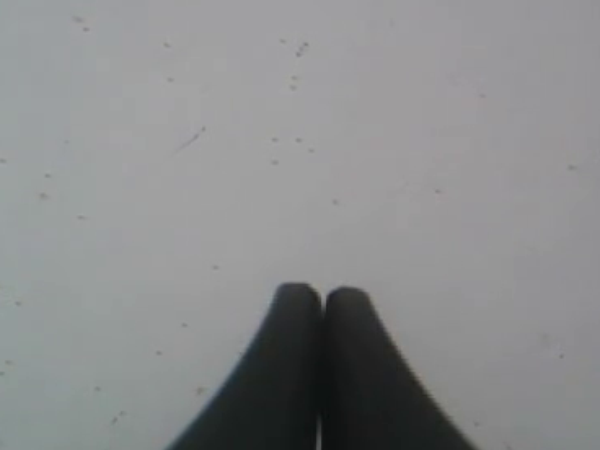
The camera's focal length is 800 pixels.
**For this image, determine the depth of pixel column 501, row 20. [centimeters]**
36.4 centimetres

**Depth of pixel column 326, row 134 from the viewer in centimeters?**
36.6 centimetres

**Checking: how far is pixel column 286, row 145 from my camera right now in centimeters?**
36.7 centimetres

